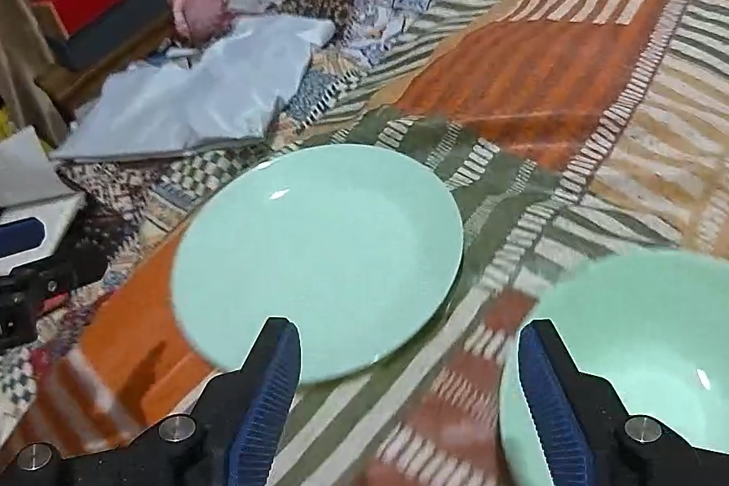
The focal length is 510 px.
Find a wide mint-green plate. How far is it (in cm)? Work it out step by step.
Pixel: (340, 240)
Endpoints: (180, 327), (453, 200)
Apparent size = sqrt((453 - 180)^2 + (327 - 200)^2) = 301 px
Physical size ≈ 18.4 cm
Distance = focal length * physical size / apparent size = 510 * 18.4 / 301 = 31.2 cm
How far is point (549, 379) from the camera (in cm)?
9.4
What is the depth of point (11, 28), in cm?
111.4
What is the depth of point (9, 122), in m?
1.012
